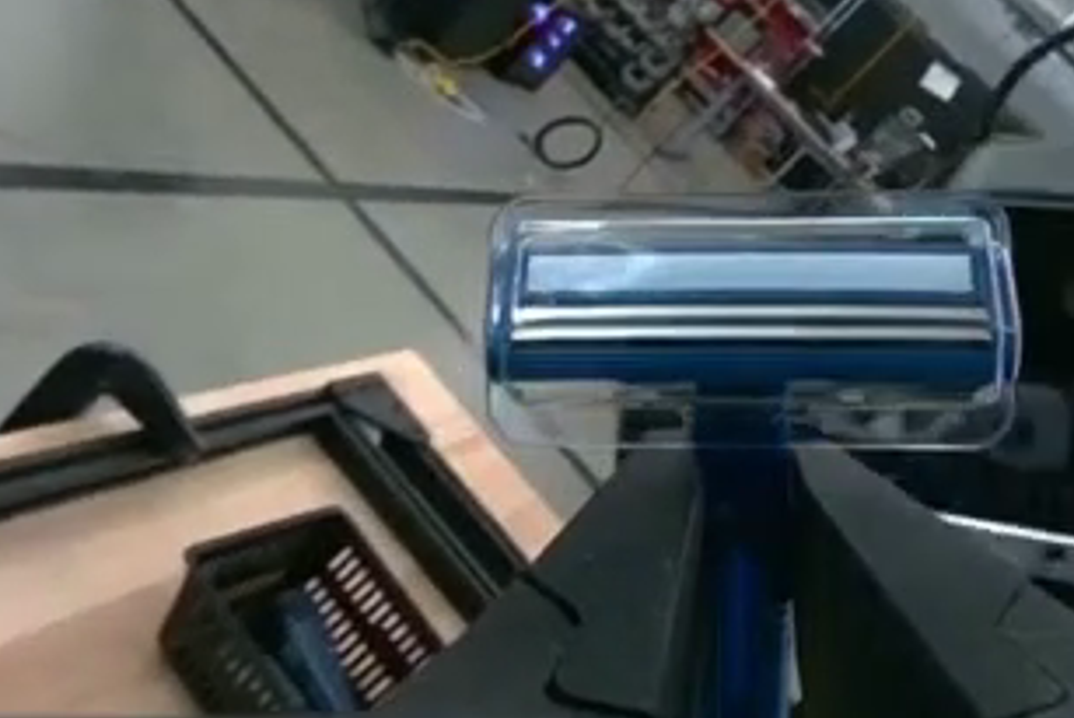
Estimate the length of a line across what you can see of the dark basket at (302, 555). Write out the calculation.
Actual span: about 10.9 cm
Edges: (194, 693), (376, 556)
Span in the image = sqrt((376 - 194)^2 + (693 - 556)^2) = 228 px
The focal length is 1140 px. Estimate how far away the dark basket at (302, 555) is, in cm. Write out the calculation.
Distance from the camera = focal length * actual span / span in the image = 1140 * 10.9 / 228 = 54.5 cm
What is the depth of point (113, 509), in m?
0.53
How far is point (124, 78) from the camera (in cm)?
271.3
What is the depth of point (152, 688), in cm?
47.6
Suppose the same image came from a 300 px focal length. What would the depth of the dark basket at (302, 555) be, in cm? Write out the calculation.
Distance from the camera = focal length * actual span / span in the image = 300 * 10.9 / 228 = 14.3 cm
